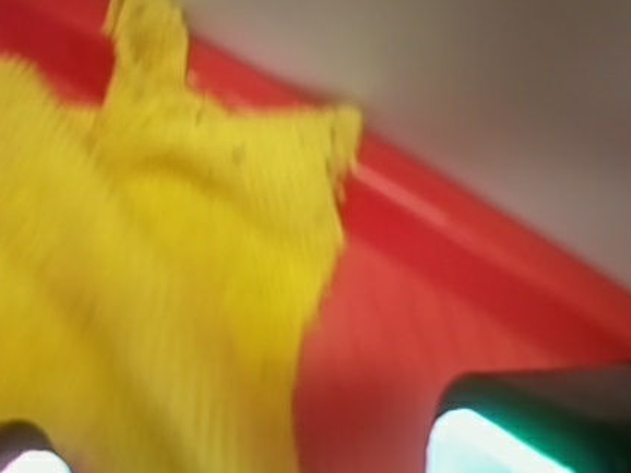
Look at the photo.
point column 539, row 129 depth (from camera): 0.102 m.
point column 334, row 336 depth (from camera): 0.117 m.
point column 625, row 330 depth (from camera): 0.127 m.
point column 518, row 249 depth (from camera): 0.122 m.
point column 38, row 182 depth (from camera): 0.090 m.
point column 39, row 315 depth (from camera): 0.095 m.
